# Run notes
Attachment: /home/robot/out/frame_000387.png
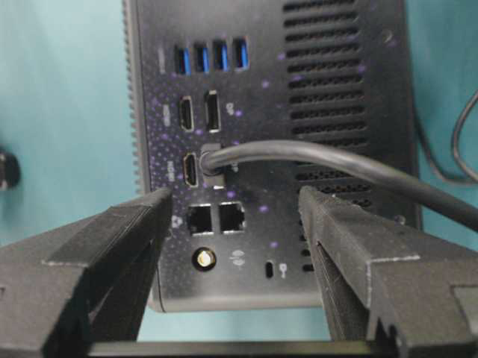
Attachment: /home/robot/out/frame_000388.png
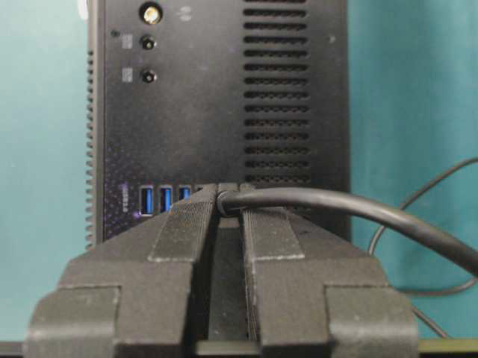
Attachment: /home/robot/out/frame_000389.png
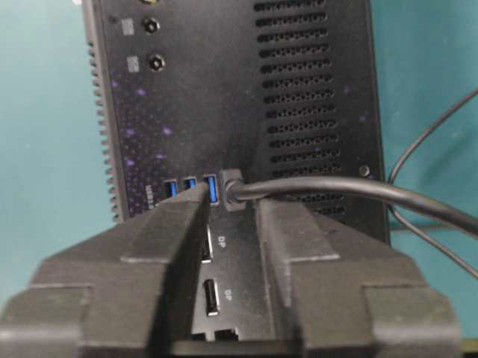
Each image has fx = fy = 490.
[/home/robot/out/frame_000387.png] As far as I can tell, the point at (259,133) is 204 mm from the camera.
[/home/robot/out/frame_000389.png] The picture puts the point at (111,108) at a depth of 204 mm.
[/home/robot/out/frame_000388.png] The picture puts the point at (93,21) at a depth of 219 mm.
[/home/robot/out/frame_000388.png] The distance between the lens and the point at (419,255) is 412 mm.
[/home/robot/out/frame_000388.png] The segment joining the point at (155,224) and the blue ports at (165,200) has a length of 101 mm.
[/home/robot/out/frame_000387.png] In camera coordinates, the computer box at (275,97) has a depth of 202 mm.
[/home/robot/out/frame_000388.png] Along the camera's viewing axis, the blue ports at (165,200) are 219 mm out.
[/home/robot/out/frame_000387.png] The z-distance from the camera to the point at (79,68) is 441 mm.
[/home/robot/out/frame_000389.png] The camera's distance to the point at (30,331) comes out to 79 mm.
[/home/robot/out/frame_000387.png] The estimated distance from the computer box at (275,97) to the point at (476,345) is 146 mm.
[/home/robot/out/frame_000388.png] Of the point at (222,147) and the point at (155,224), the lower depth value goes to the point at (155,224).
